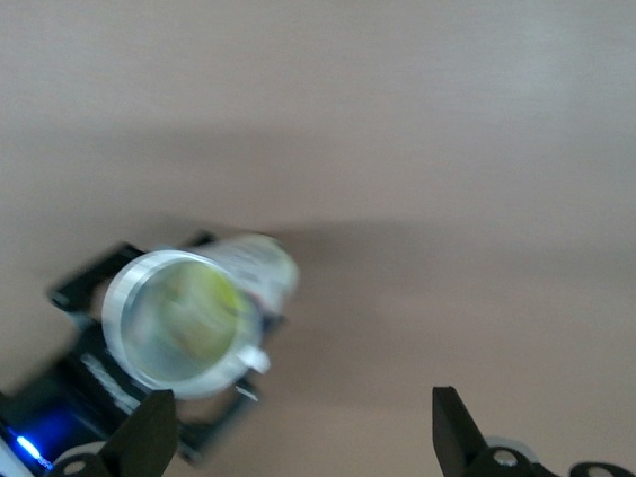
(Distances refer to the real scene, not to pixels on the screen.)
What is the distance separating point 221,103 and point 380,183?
16.1 centimetres

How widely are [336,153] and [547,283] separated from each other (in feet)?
0.785

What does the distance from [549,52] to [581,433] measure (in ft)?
1.289

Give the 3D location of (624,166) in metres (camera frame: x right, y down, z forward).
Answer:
(0.274, -0.065, 0.378)

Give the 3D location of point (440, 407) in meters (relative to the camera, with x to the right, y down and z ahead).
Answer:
(0.038, 0.052, 0.133)

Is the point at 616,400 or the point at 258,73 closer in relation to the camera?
the point at 258,73

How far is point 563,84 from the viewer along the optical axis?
36.3cm

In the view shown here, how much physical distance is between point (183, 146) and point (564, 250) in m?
0.372

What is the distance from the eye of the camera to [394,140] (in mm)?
389

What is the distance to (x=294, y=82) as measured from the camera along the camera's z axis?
38.3cm

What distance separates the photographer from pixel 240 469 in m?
0.512

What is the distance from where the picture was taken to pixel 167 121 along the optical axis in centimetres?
40.2

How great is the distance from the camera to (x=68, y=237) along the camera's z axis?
44.5cm

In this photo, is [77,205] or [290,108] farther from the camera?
[77,205]

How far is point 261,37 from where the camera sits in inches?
14.75

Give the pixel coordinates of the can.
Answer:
(185,323)

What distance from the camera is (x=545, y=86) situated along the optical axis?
1.196 ft

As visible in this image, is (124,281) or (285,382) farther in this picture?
(285,382)
